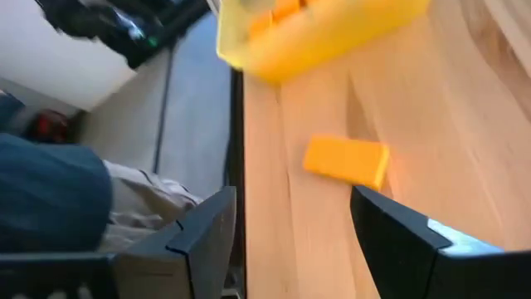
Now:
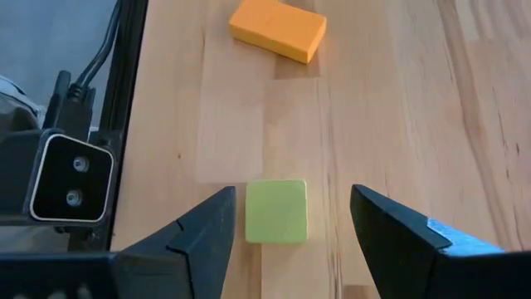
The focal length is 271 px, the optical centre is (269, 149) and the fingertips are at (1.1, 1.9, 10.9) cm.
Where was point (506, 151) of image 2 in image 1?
out of view
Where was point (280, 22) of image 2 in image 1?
[345, 159]
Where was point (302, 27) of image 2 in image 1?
[366, 162]
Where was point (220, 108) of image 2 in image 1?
[311, 242]
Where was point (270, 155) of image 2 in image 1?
[360, 289]
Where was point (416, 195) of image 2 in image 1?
out of view
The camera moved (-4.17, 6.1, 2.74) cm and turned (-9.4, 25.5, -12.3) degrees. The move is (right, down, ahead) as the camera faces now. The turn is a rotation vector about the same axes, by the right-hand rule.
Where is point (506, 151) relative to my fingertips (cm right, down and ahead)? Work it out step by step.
In image 1: out of view, so can't triangulate
Depth by eye ~ 15.4 cm
Right of the camera ~ 13.7 cm
Down from the camera ~ 0.1 cm
Offset = (right, down, depth) - fingertips = (13.7, 0.1, 15.4) - (1.1, 1.9, 10.9) = (12.6, -1.8, 4.5) cm
Between the fingers? no
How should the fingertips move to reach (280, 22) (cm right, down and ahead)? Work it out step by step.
In image 1: (345, 159)
Lens distortion: small
Without the rotation = (345, 159) rotated by (9.4, -25.5, 12.3) degrees = (224, 117)
Parallax in y = 117 - 22 = 95 px
Pixels from centre = 117 - 149 = -32 px
Depth = (focal length * move down - pixels from centre * move ahead) / parallax = (271 * 6.1 - (-32) * 2.74) / 95 = (1653.1 - (-87.68)) / 95 = 1740.78 / 95 = 18.3 cm
Right of the camera = (x - centre x) * depth / focal length = (280 - 269) * 18.3 / 271 = 0.7 cm
Down from the camera = (y - centre y) * depth / focal length = (22 - 149) * 18.3 / 271 = -8.6 cm
Offset = (right, down, depth) - fingertips = (0.7, -8.6, 18.3) - (1.1, 1.9, 10.9) = (-0.4, -10.5, 7.4) cm
Between the fingers? no
